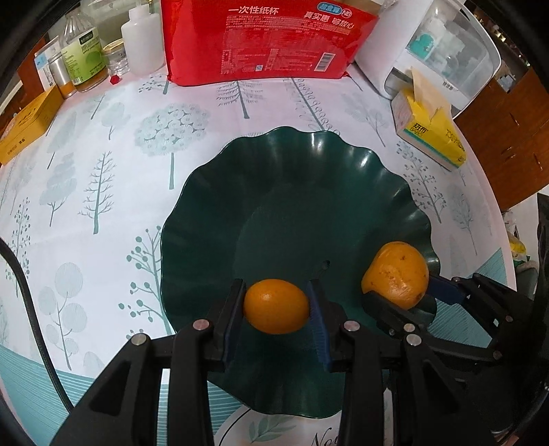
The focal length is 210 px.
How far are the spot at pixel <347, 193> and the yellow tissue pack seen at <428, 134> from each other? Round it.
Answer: 0.19 m
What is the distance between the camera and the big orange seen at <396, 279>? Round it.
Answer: 0.13 m
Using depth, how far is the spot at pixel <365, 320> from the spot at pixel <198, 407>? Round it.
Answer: 0.15 m
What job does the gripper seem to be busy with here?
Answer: Handling fruit at a plate
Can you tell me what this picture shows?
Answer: A black gripper reaches over a dark green wavy-edged plate with two orange fruits, on a table with a tree-patterned cloth and various packages and bottles around the edge.
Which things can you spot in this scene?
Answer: Dark green plate, two orange fruits, black gripper, red package, yellow pack, bottles, patterned tablecloth
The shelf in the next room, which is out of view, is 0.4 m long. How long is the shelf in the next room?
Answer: 0.4 m
